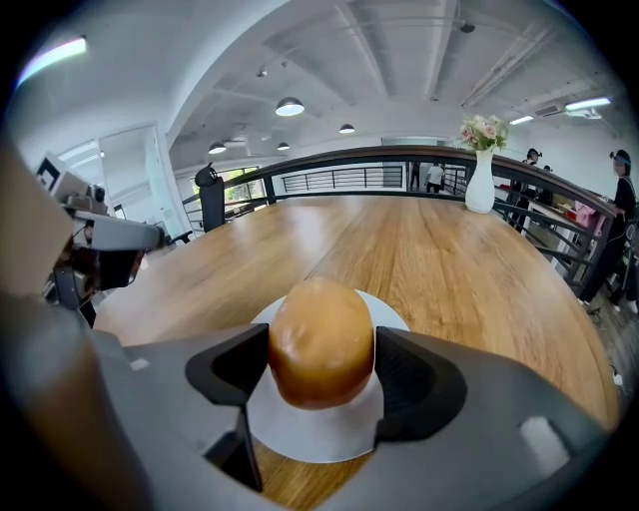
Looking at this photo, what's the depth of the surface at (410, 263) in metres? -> 0.211 meters
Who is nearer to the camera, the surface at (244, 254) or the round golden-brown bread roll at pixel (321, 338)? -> the round golden-brown bread roll at pixel (321, 338)
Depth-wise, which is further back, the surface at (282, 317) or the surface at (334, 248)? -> the surface at (334, 248)
